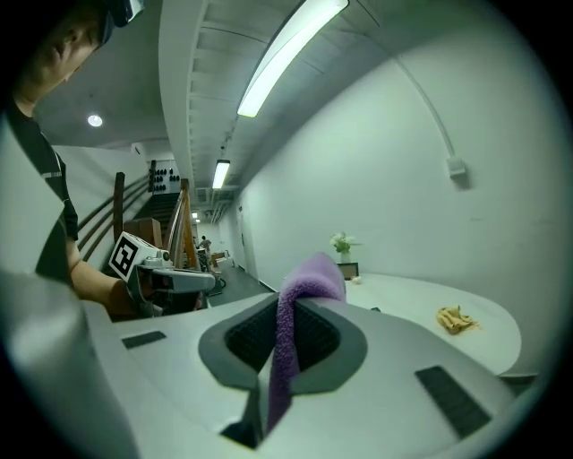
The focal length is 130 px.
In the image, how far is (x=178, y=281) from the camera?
0.177 metres

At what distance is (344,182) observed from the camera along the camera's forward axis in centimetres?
95.8

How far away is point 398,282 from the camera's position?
24.29 inches

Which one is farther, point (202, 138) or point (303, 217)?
point (202, 138)

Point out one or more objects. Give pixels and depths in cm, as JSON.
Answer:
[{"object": "cloth", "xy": [312, 275], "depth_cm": 9.8}]

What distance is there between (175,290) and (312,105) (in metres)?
1.636

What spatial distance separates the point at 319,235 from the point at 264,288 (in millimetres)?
1945

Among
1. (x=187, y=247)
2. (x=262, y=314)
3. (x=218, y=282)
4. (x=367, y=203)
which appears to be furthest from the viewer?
(x=218, y=282)

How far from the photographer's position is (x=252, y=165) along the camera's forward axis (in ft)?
8.010

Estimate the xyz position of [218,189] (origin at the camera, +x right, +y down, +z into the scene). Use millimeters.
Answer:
(-1768, -965, 3266)

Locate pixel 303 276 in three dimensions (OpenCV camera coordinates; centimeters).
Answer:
(1.3, 3.8, 9.8)

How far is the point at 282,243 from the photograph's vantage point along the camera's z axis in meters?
1.838

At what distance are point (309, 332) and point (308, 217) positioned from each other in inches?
51.23

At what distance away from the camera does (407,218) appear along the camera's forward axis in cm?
62.3

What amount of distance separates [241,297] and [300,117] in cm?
289.6

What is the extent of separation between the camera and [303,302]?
88mm

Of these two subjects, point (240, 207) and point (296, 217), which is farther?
point (240, 207)

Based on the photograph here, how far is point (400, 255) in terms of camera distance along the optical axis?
0.671 meters
